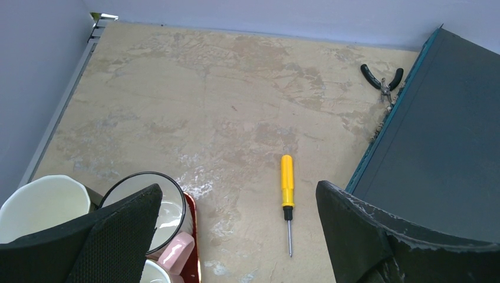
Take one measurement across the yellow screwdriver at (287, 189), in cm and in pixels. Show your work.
Physical size ≈ 14.0 cm
Edge pixels: (286, 155), (289, 253)
Apparent size = √((289 - 286)² + (253 - 155)²) = 98 px
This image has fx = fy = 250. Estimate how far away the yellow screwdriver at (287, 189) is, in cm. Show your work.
Depth = focal length × physical size / apparent size = 250 × 14.0 / 98 = 35.7 cm
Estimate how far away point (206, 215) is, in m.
0.36
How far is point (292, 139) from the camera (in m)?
0.42
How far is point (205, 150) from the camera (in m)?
0.41
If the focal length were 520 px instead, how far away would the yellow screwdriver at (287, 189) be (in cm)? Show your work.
Depth = focal length × physical size / apparent size = 520 × 14.0 / 98 = 74.3 cm
